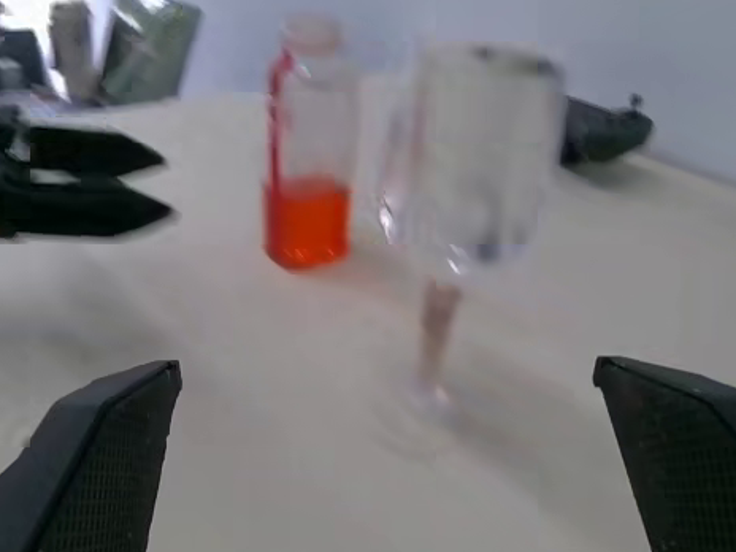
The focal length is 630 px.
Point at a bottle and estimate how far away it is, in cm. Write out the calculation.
Position in the image: (311, 122)
Edges: (306, 266), (317, 16)
Size in the image = √((317 - 306)² + (266 - 16)²) = 250 px
Physical size ≈ 15.7 cm
Distance = focal length · physical size / size in the image = 630 · 15.7 / 250 = 39.6 cm
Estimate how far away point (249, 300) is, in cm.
39.8
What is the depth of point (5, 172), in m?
0.296
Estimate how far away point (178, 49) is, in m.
1.037
